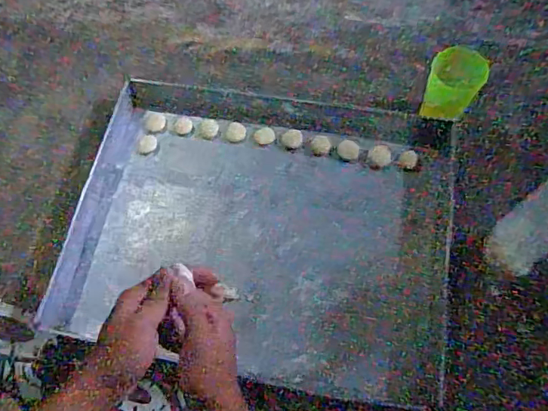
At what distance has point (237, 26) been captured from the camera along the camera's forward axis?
3.014 feet

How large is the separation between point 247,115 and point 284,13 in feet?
0.717

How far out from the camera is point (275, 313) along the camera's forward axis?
2.177ft

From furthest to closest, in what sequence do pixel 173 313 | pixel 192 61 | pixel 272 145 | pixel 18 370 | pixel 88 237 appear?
pixel 192 61 > pixel 272 145 > pixel 88 237 > pixel 18 370 > pixel 173 313

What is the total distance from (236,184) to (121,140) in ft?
0.660

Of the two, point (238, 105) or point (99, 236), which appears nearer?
point (99, 236)

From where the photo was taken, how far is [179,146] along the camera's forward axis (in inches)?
31.63

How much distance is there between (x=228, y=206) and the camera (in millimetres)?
752

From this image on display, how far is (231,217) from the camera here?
743mm

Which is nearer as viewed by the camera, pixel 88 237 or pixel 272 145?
pixel 88 237

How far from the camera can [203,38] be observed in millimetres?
901

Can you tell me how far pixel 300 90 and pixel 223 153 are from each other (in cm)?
16.7

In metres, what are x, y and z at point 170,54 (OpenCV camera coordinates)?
(-0.181, -0.261, 0.882)

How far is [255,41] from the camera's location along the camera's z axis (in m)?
0.889

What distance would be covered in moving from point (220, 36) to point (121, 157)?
29.1 centimetres

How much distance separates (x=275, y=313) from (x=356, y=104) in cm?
35.4

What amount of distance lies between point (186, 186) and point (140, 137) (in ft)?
0.377

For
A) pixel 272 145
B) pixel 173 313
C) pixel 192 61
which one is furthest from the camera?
pixel 192 61

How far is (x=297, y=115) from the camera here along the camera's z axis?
0.811 m

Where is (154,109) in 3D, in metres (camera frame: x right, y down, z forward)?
(-0.198, -0.158, 0.826)

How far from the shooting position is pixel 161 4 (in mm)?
939

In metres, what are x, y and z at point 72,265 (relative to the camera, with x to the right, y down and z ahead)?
(-0.289, 0.086, 0.694)

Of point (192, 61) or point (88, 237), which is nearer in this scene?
point (88, 237)
